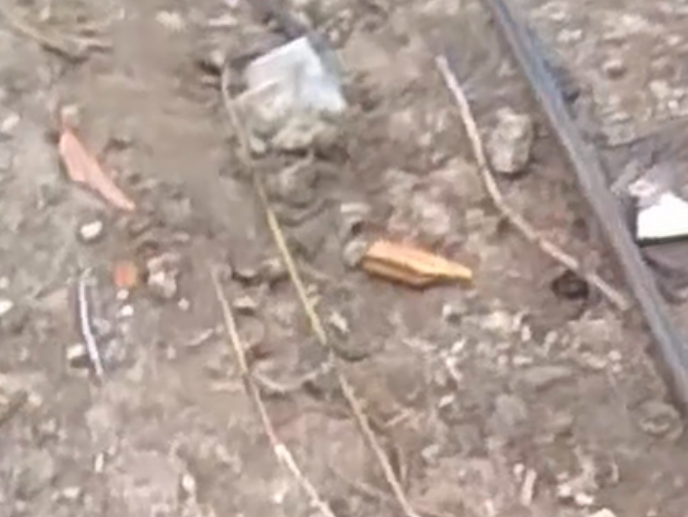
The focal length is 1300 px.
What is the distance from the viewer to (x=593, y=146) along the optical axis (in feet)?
3.304

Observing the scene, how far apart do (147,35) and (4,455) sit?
0.490 metres

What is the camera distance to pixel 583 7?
1132mm

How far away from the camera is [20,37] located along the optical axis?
3.393 ft

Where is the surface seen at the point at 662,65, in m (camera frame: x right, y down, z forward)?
(0.244, -0.148, 1.065)

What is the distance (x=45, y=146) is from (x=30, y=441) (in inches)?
10.94

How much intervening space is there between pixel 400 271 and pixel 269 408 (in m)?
0.187

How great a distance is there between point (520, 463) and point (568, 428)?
38 millimetres

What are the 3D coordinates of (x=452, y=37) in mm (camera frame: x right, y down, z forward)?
(89, -186, 1139)

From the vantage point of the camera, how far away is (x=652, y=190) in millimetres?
944

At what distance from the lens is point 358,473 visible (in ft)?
2.417

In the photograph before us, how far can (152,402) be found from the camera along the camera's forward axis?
29.96 inches

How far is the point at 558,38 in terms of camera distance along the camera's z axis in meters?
1.093

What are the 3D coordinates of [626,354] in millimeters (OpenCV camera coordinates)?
(173, 61, 832)

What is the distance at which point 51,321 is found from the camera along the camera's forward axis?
799mm

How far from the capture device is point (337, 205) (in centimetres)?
93.7
